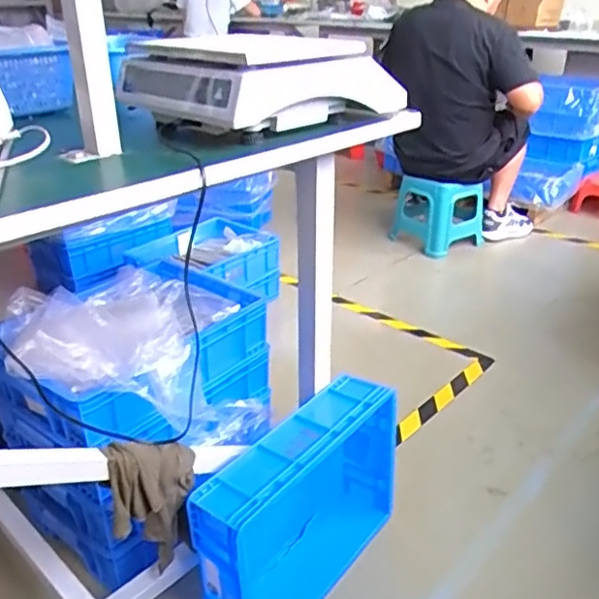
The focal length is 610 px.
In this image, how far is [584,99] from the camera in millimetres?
2543

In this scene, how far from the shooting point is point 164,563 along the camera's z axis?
896 millimetres

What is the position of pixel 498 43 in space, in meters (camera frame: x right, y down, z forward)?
(0.618, -0.795, 1.885)

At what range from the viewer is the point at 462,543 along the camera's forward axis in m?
1.12

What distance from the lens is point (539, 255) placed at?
2.32 m

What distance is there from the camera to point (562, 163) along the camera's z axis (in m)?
2.64

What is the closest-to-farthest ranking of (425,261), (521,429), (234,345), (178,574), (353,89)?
(353,89), (178,574), (234,345), (521,429), (425,261)

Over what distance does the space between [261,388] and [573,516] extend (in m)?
0.66

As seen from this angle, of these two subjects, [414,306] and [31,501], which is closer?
[31,501]

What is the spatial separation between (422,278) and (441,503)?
1.13 meters

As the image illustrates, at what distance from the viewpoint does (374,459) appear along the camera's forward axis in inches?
44.20

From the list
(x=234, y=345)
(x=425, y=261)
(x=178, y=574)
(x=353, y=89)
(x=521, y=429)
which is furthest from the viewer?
(x=425, y=261)

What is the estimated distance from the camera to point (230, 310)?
1.10 m

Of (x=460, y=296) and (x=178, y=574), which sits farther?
(x=460, y=296)

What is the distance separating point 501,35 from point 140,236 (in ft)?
4.21

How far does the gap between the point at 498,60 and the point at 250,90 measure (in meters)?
1.50

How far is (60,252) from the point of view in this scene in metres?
1.80

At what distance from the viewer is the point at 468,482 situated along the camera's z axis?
125.8cm

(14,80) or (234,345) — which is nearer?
(14,80)

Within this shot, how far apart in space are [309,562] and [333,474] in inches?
6.54

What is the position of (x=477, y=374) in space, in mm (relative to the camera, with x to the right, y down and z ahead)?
(468, 198, 1600)

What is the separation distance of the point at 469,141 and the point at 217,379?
4.551ft

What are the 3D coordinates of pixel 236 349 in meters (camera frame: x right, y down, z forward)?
(-0.110, 0.088, 1.069)
